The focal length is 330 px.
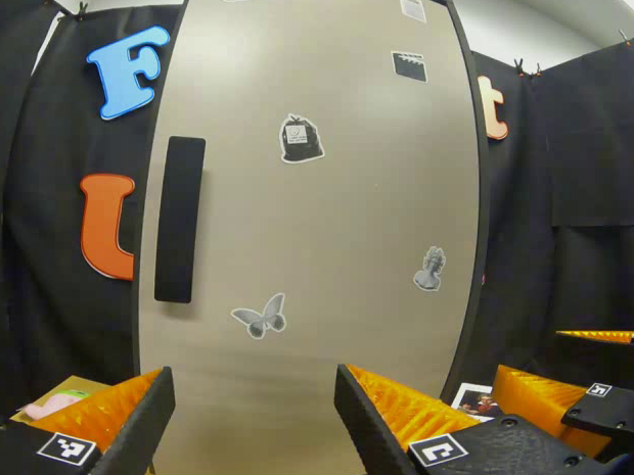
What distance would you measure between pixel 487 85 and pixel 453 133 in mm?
838

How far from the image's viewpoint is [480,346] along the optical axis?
35.10 inches

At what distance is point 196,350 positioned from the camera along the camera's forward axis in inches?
12.11

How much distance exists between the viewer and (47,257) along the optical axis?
0.654 metres

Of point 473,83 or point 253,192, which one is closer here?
point 253,192

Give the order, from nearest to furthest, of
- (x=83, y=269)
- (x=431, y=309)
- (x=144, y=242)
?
(x=144, y=242)
(x=431, y=309)
(x=83, y=269)

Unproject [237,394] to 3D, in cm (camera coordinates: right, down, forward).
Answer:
(-8.2, 20.3, 32.1)

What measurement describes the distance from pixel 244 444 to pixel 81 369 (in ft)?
2.253

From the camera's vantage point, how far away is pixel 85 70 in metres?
0.701

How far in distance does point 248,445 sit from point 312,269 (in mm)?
274

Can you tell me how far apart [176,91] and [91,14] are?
1026mm

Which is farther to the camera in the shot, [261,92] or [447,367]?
[447,367]

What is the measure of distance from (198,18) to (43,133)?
2.394ft

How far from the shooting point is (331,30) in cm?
33.5

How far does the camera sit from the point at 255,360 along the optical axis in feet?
1.062

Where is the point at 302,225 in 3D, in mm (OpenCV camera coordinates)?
(-15, -14, 330)

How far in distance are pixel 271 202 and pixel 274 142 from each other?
72 mm

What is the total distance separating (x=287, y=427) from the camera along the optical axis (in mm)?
339

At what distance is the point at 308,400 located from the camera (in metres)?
0.341

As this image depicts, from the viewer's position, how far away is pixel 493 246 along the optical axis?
89.5cm

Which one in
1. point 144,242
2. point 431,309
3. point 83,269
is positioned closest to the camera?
point 144,242

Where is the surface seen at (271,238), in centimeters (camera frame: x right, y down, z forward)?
(-4.5, 0.1, 32.3)

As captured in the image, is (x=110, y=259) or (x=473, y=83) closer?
(x=473, y=83)
